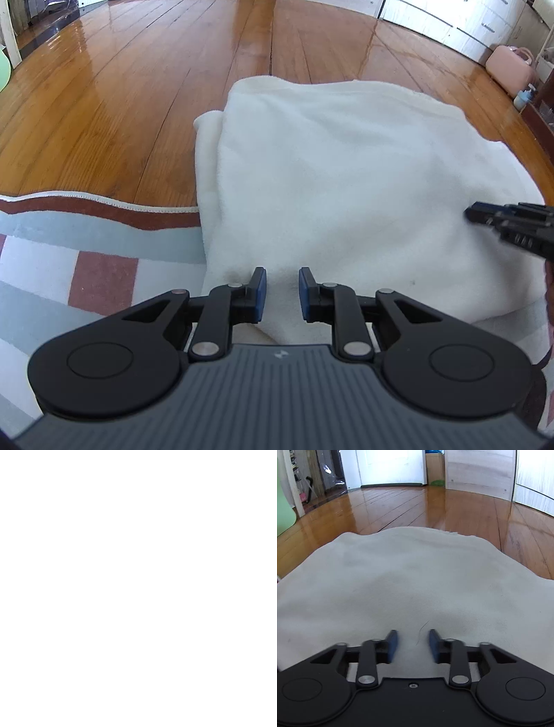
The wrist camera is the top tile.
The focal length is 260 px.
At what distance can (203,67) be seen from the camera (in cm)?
37.7

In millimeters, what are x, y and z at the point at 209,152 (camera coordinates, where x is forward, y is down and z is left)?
(211, -57, 59)

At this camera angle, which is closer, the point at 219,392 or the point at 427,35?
the point at 219,392

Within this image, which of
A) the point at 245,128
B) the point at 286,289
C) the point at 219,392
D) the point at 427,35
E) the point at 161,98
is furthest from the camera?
the point at 427,35

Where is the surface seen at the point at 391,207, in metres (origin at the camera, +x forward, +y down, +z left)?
(0.199, -0.010, -0.092)

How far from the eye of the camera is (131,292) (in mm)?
189

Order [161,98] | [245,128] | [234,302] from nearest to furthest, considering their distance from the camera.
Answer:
[234,302] < [245,128] < [161,98]

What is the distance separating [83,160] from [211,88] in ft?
0.690

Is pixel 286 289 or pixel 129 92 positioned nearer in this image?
pixel 286 289

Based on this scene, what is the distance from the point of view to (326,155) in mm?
220

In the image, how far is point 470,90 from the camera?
1.861ft

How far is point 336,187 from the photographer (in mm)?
203

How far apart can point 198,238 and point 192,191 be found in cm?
5.4

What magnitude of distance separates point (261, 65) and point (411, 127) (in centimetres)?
28.0

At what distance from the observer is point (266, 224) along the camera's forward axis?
0.592 ft

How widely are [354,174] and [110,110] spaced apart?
351 mm

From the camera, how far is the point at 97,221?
0.698 feet

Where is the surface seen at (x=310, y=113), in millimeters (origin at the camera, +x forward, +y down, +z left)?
(249, -108, -33)

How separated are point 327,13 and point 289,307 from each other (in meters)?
0.943

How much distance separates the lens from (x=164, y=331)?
69 millimetres

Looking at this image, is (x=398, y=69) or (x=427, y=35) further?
(x=427, y=35)

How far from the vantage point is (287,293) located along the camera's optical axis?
6.27 inches

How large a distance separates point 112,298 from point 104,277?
0.021 meters
